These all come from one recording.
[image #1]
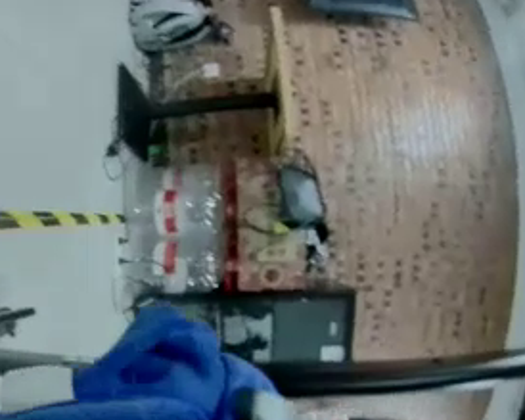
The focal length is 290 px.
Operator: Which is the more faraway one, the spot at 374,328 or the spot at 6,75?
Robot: the spot at 374,328
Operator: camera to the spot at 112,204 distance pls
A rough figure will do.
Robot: 1070 mm
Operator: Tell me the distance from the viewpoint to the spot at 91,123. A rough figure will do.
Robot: 946 mm
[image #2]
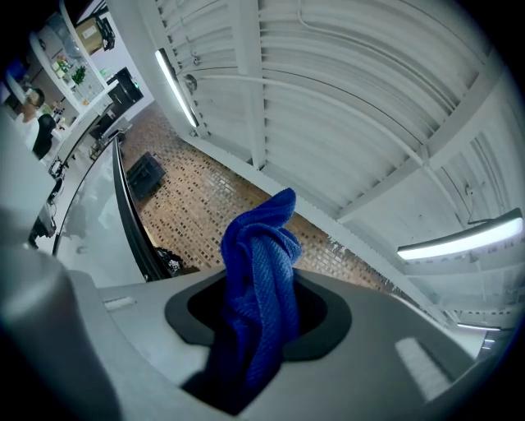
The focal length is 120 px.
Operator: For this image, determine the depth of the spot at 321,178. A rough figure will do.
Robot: 1432 mm
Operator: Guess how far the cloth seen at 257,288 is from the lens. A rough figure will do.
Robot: 69 mm
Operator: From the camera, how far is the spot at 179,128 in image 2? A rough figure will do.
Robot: 2173 mm
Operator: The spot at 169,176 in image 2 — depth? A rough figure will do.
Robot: 2007 mm
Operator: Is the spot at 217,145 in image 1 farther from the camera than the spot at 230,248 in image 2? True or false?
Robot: true
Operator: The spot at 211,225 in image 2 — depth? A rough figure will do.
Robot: 1642 mm
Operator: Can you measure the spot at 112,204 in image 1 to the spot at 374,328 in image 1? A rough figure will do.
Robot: 1603 mm
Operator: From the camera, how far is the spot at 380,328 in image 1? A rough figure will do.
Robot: 1678 mm
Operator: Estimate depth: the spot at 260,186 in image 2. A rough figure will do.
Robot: 1799 mm
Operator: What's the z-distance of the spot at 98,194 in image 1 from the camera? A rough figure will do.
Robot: 962 mm
